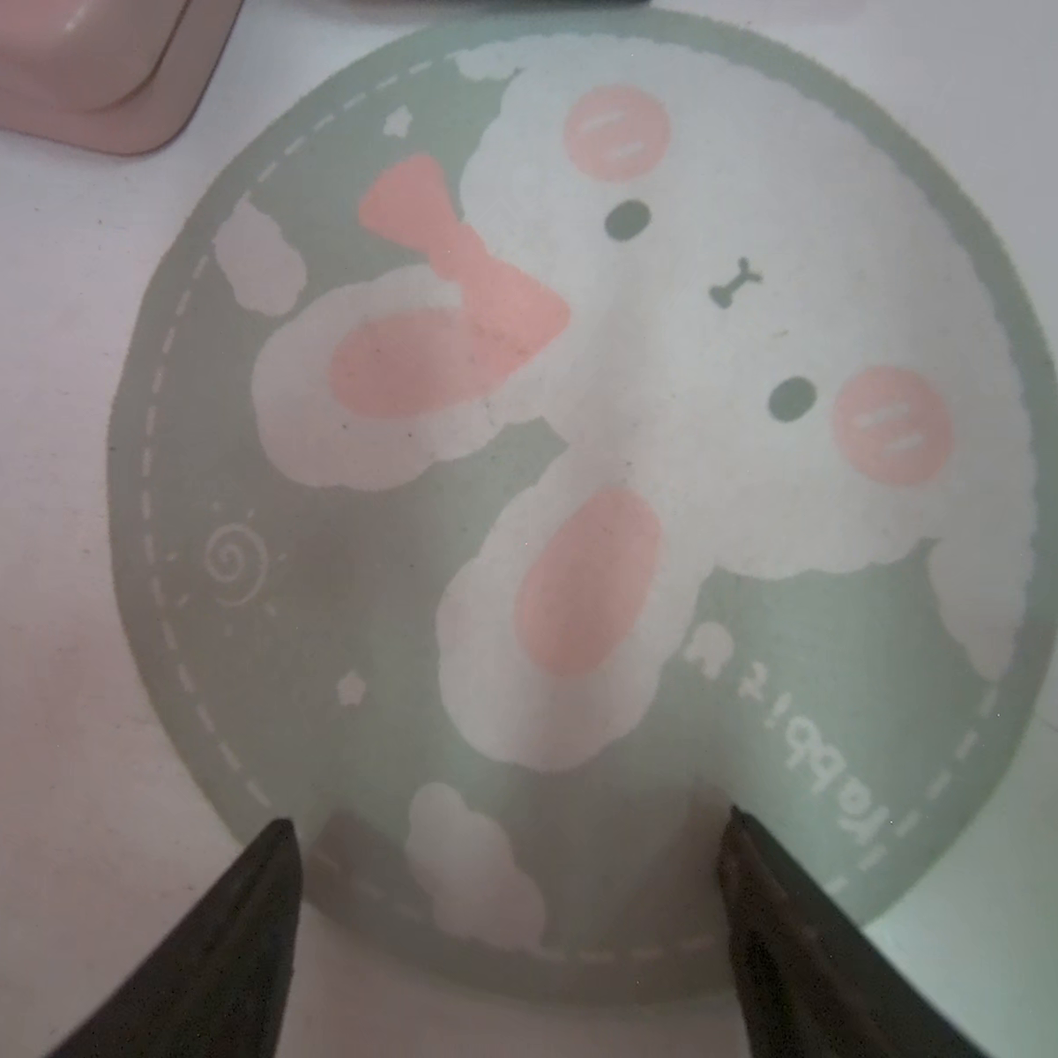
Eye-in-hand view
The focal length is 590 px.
Not the length, the width: how wide is the beige rabbit-print coaster @ (597, 482), in millimeters? Number only.
173

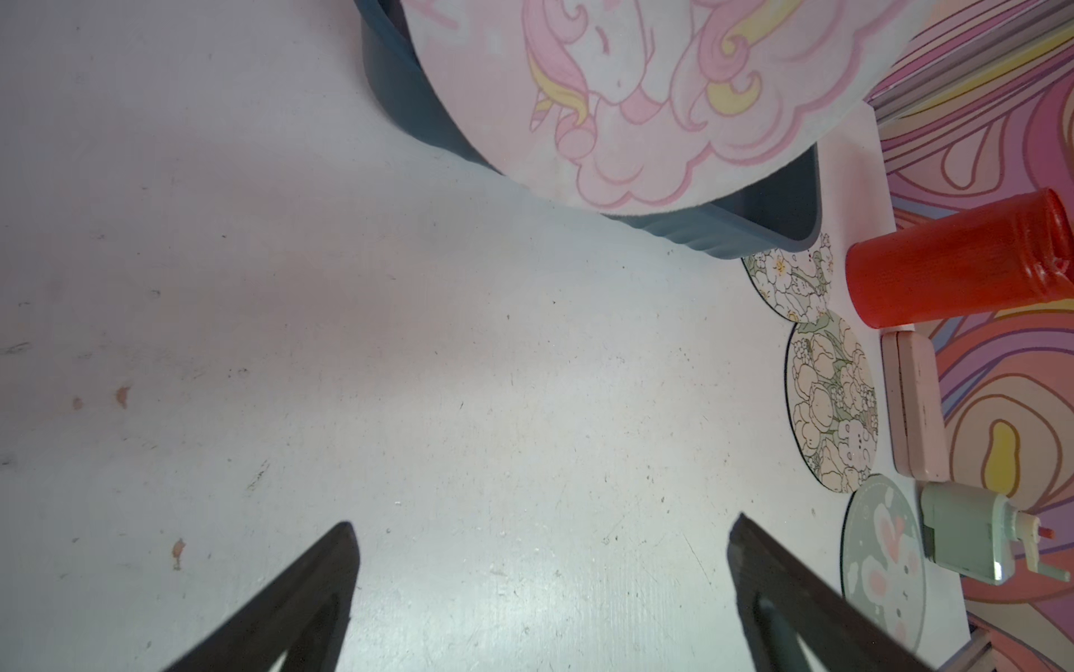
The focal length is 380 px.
Not the length, the width: how wide is the pink case @ (912, 379), in millimeters? Number only.
64

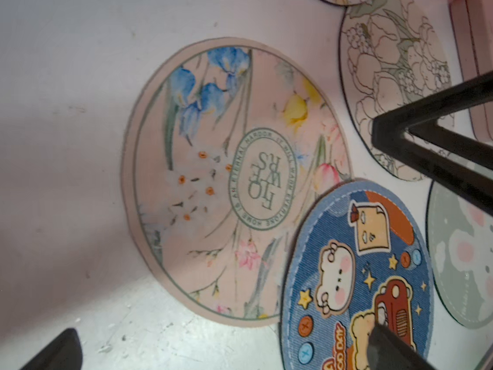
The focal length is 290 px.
Not the length, the width: how wide is the pink floral coaster @ (236, 155), in millimeters? Number only.
132

